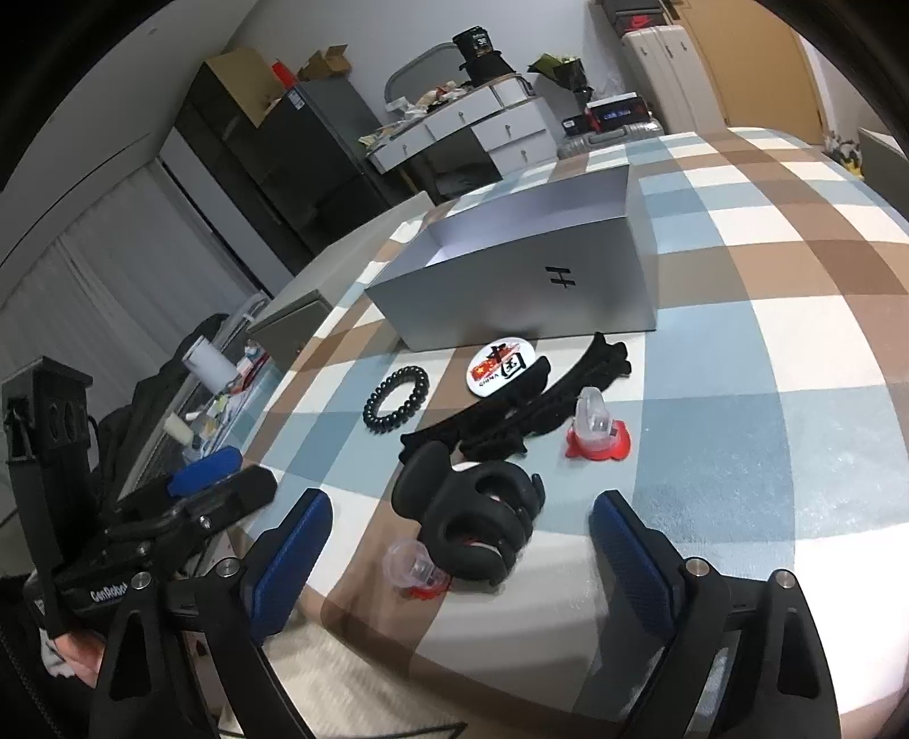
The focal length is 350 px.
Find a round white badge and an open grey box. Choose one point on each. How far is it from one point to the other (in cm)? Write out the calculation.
Round white badge: at (500, 364), depth ≈ 19.5 cm
Open grey box: at (512, 296), depth ≈ 18.5 cm
Offset across the image ≈ 3.7 cm
Depth offset = 19.5 - 18.5 = 1.0 cm
Total distance = √(offset across the image² + depth offset²) = √(3.7² + 1.0²) = 3.8 cm
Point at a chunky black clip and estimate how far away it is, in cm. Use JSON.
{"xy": [472, 518], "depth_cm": 11.1}
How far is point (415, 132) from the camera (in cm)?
140.9
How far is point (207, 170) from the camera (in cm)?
184.1
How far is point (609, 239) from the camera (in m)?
0.133
